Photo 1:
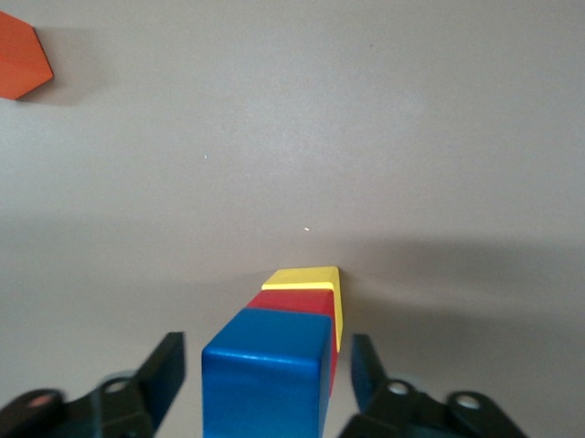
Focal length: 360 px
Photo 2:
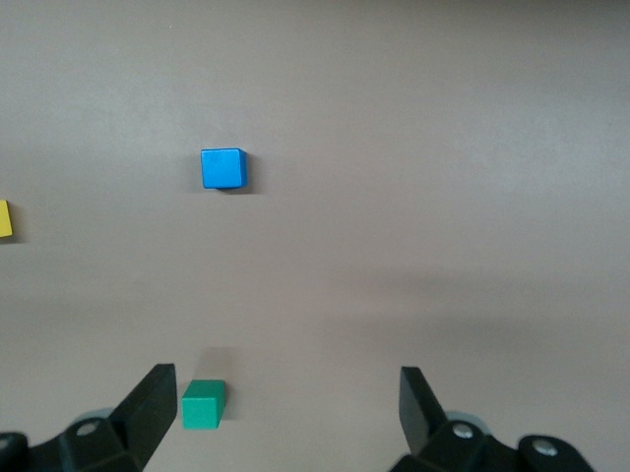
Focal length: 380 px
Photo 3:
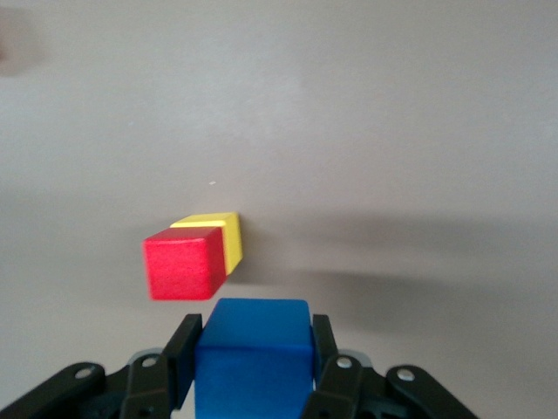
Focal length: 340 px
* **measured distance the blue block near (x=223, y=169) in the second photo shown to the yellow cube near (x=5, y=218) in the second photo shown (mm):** 322
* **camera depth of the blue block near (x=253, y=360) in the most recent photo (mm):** 134
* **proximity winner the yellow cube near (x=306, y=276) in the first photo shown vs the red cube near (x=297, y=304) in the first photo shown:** red cube
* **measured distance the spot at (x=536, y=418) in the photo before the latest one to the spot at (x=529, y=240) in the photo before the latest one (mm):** 288
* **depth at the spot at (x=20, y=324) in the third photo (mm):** 393
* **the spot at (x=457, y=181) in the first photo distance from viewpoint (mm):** 254
